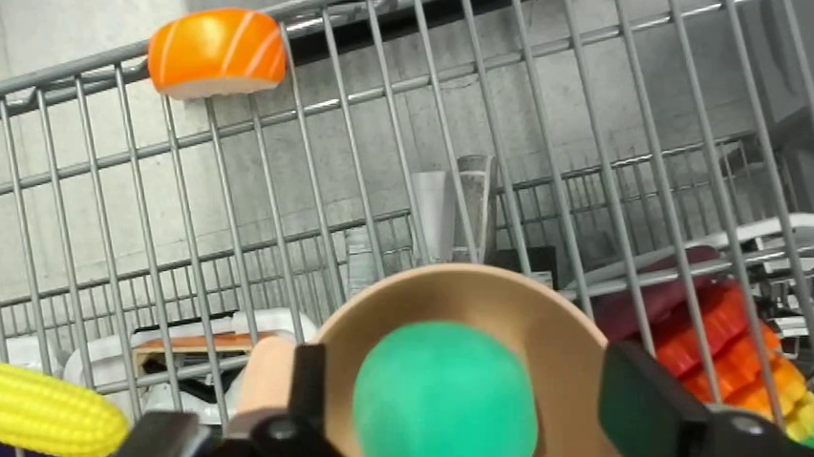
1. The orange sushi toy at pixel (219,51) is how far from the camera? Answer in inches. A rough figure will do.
It's about 11 inches away.
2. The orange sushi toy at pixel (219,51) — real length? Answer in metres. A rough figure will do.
Around 0.06 metres long.
